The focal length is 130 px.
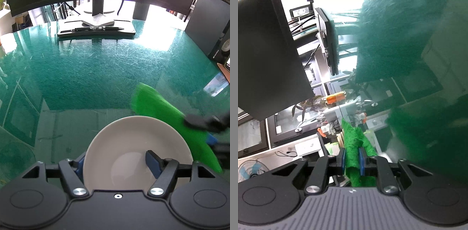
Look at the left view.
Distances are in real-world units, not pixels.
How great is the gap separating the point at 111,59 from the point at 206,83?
0.241 metres

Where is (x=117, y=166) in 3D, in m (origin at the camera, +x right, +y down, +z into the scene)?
(0.002, 0.051, 0.123)

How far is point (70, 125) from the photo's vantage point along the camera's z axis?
0.183 m

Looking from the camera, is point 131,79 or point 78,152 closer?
point 78,152

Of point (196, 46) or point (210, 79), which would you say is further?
point (196, 46)

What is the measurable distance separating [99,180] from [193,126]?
11.2cm

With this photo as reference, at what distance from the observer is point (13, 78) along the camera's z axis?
219 mm

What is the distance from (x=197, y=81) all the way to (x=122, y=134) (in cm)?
25.9

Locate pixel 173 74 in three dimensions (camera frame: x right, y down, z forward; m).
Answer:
(0.129, -0.091, 0.263)

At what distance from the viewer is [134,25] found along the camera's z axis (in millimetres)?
372

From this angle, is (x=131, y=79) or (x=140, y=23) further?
(x=140, y=23)

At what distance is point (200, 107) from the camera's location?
0.229m

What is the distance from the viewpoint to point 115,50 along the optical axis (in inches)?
10.98

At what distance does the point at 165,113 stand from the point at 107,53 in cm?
20.2

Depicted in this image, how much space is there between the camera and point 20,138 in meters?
0.164

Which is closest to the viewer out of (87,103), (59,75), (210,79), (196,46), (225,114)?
(225,114)

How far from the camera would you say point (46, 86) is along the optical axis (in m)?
0.214

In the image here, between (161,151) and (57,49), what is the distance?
30.9cm

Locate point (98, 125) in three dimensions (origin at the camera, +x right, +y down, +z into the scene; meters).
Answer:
(-0.024, 0.015, 0.188)

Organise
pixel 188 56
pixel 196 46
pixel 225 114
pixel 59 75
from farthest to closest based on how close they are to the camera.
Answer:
pixel 196 46 → pixel 188 56 → pixel 59 75 → pixel 225 114

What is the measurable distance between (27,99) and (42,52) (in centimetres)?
14.4

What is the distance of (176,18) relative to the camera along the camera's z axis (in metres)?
0.639

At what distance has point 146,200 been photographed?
0.168 ft
